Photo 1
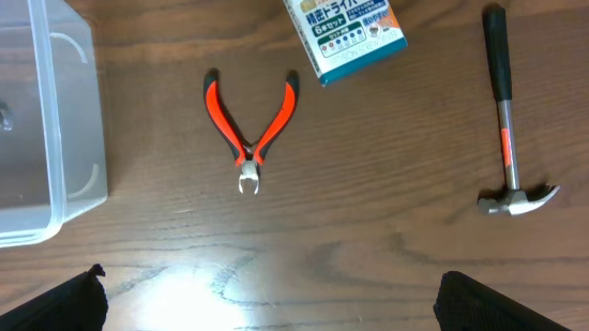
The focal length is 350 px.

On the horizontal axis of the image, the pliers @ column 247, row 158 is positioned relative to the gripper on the left.
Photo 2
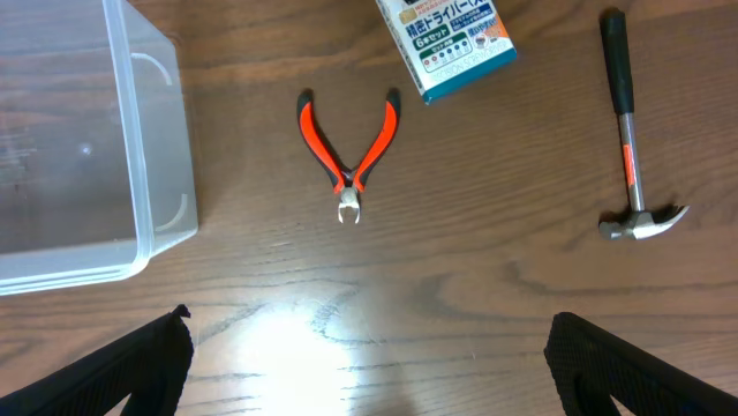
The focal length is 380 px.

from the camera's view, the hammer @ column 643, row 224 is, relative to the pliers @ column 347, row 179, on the right.
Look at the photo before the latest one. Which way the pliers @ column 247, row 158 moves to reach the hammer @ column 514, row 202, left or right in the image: right.
